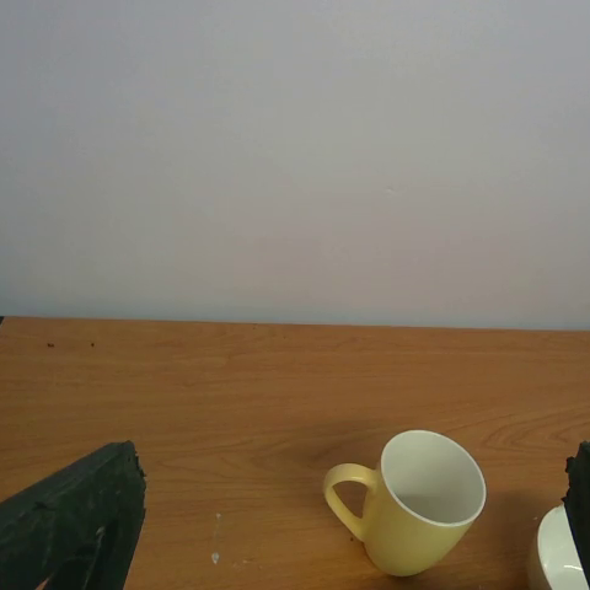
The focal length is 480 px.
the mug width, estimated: 11.1 centimeters
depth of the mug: 39.5 centimeters
